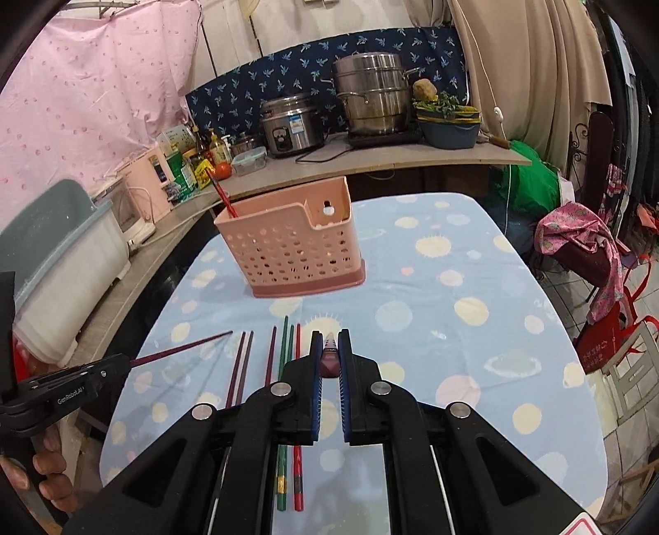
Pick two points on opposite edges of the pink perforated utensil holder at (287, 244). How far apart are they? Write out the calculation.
Actual span ≈ 16.0 cm
Edges: (278, 190), (300, 295)
Apparent span = sqrt((300 - 278)^2 + (295 - 190)^2) = 107 px
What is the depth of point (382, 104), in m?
0.730
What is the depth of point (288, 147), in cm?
93.2
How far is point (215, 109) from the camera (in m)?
1.058
